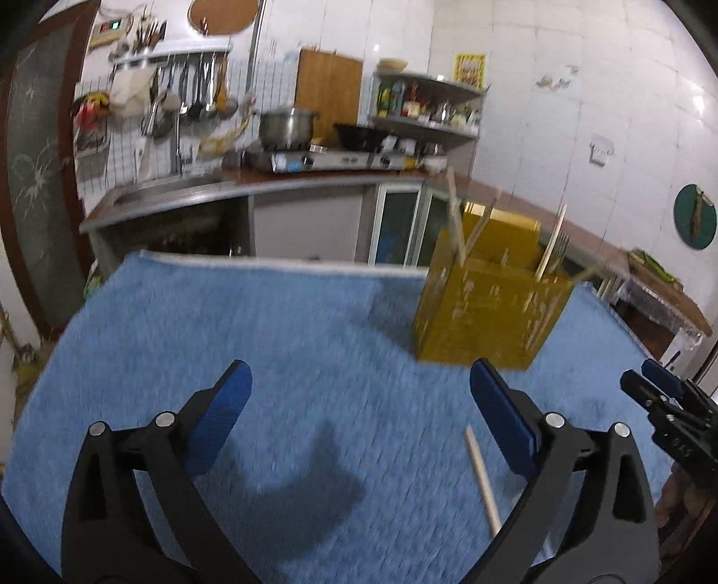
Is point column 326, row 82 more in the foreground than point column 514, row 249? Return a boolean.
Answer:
False
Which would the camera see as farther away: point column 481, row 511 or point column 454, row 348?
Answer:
point column 454, row 348
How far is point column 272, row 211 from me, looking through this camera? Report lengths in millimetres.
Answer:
992
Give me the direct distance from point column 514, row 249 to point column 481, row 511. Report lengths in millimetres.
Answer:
279
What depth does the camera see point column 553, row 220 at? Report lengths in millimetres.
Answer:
1114
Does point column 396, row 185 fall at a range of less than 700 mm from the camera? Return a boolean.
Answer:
False
